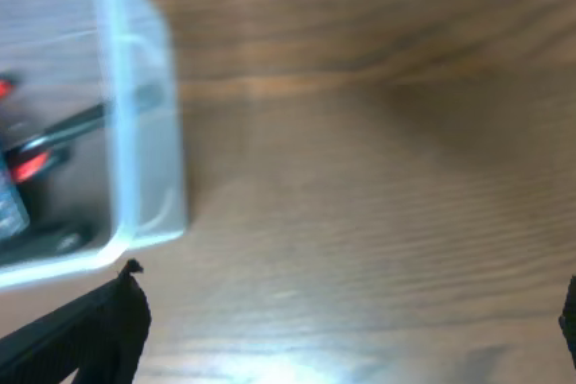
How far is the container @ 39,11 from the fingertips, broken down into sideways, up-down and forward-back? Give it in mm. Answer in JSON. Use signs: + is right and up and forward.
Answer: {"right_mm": -238, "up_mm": 33, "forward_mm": 269}
